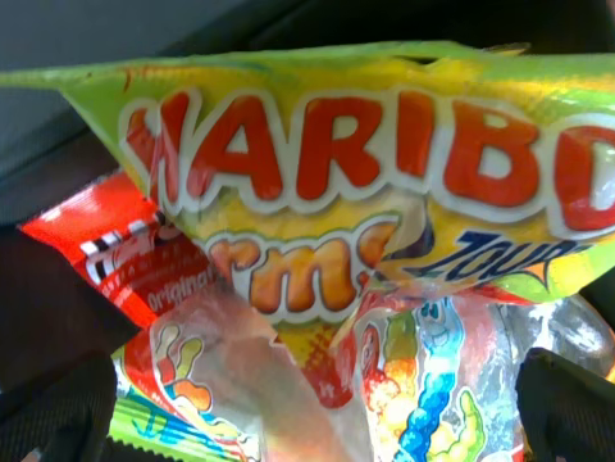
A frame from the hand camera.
[request] Is the spot at x=561, y=140 at less than 9.9 centimetres from the camera? Reply YES or NO.
[reply] YES
[request] What distance separates the spot at x=77, y=134 from the camera, in centimeters? A rough figure will do.
[reply] 11
[request] Can you tell how far the spot at x=224, y=316 is from the camera, in centimeters? A rough figure will do.
[reply] 11
[request] depth from camera for the spot at x=310, y=193
In centimeters, please. A rough figure will do.
[reply] 7
[request] distance from camera to the spot at x=318, y=103, in centimeters? A rough figure will do.
[reply] 7
